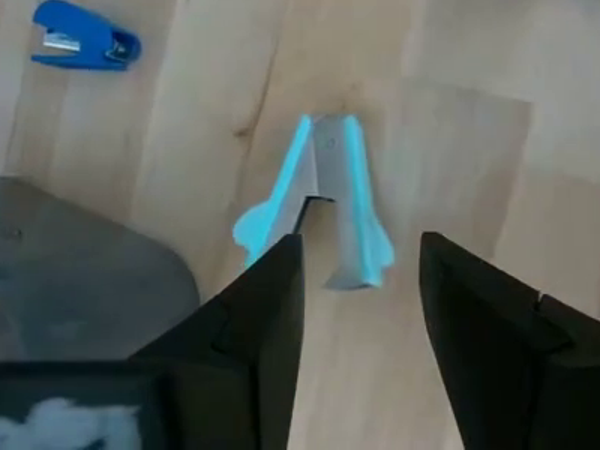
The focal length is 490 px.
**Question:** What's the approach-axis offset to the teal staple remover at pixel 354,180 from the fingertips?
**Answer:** 49 mm forward.

